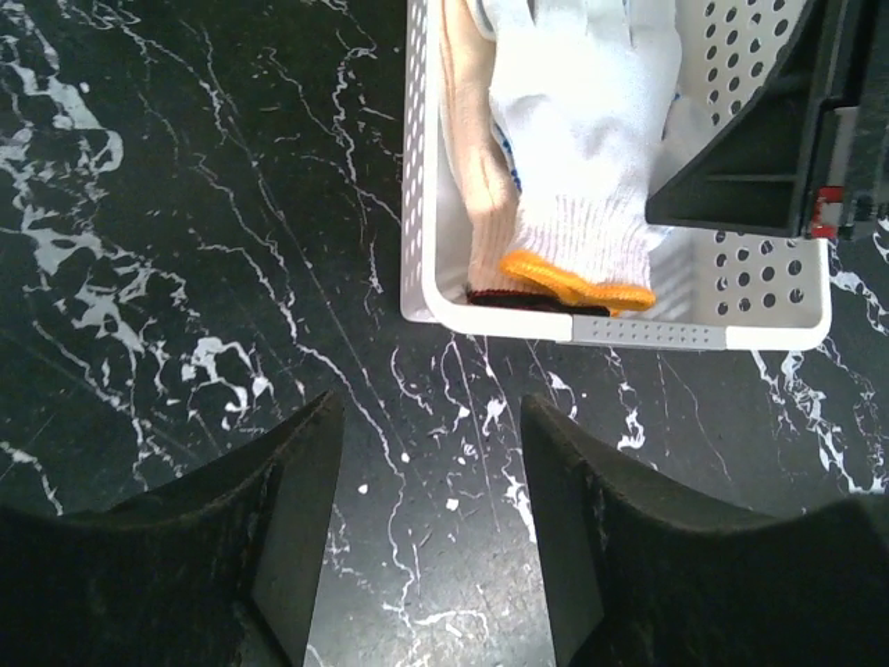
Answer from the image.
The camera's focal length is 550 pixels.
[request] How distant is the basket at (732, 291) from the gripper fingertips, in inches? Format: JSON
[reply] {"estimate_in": 9.7}
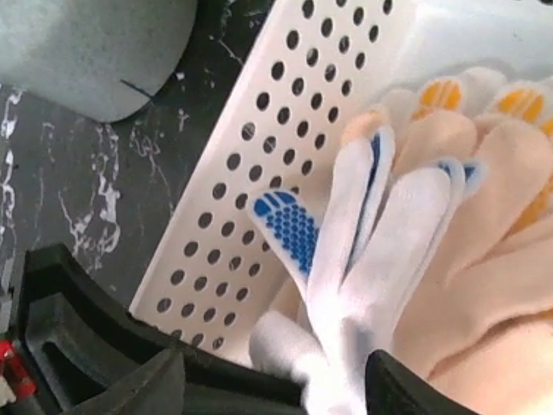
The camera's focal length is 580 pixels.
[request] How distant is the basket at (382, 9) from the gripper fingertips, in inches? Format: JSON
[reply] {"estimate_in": 8.8}
